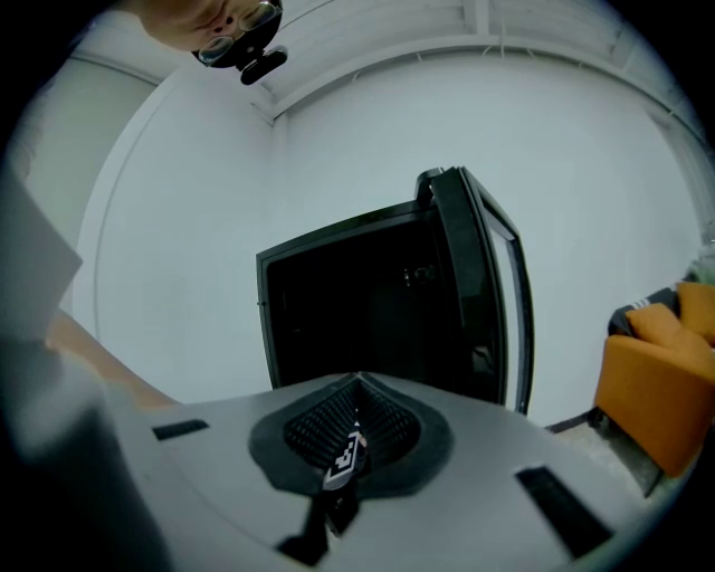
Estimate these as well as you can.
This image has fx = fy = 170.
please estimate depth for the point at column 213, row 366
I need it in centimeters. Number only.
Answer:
60.8
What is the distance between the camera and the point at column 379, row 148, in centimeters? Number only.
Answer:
81.3
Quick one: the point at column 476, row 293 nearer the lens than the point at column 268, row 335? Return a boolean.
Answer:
true
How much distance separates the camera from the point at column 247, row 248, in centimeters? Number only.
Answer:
88.5
